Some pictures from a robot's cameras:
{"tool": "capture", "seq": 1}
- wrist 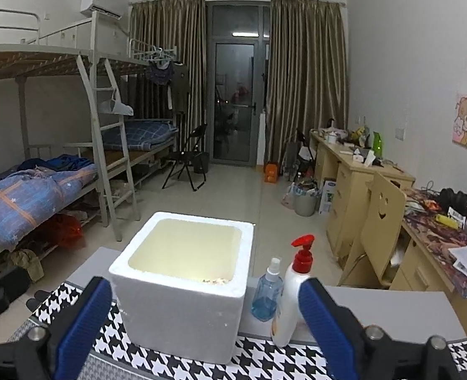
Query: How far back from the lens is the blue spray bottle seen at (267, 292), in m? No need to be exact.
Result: About 0.4 m
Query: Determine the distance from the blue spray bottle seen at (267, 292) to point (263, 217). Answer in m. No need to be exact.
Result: About 2.1 m
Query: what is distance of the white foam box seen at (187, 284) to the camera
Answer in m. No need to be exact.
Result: About 0.3 m
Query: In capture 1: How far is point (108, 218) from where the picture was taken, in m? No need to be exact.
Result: About 2.1 m
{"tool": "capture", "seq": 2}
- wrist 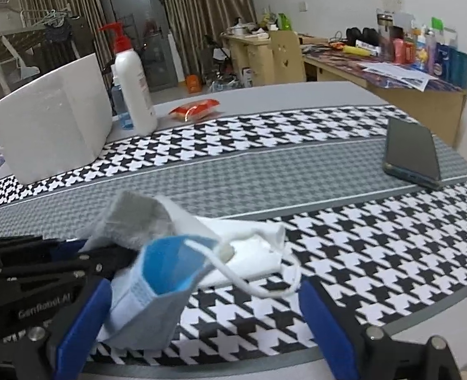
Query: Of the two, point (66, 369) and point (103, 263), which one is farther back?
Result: Point (103, 263)
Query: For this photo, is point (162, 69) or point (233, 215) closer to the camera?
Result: Point (233, 215)
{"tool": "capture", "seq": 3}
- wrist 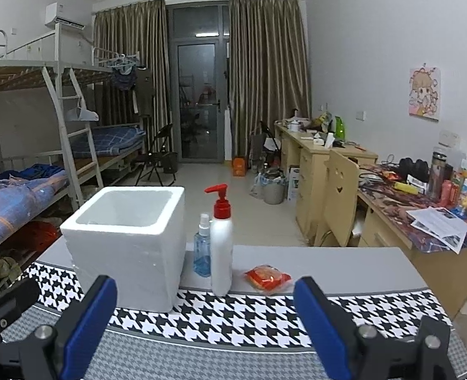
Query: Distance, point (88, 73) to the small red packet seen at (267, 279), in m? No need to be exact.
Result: About 2.8 m
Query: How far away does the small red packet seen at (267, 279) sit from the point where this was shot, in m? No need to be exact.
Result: About 0.4 m
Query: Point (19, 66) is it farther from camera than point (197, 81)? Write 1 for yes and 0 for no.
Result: 0
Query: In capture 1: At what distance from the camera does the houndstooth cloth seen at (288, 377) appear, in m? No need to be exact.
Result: About 0.3 m
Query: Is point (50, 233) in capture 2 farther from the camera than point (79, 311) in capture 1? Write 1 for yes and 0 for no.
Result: 1
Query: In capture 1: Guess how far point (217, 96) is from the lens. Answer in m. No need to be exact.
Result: About 3.8 m
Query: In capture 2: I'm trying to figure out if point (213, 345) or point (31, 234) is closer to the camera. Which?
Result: Point (213, 345)
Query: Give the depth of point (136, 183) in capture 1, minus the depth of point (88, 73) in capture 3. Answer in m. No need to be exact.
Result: 0.6 m
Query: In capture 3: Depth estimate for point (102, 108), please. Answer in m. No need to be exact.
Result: About 3.6 m
